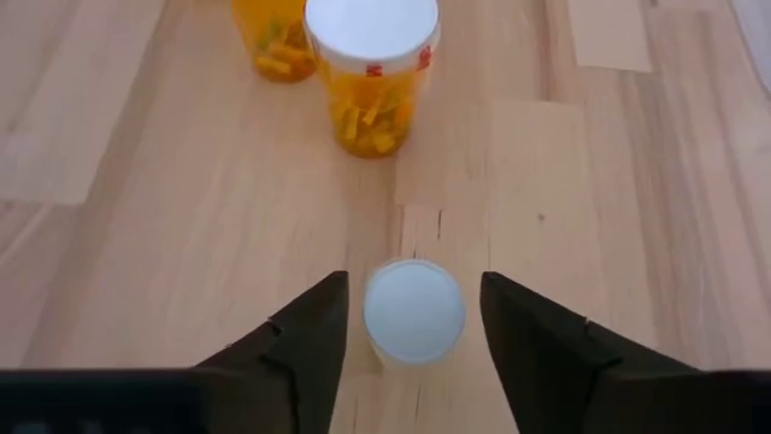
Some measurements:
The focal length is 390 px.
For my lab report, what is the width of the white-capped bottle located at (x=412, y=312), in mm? roughly 26 mm
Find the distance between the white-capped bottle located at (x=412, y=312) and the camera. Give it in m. roughly 0.099 m
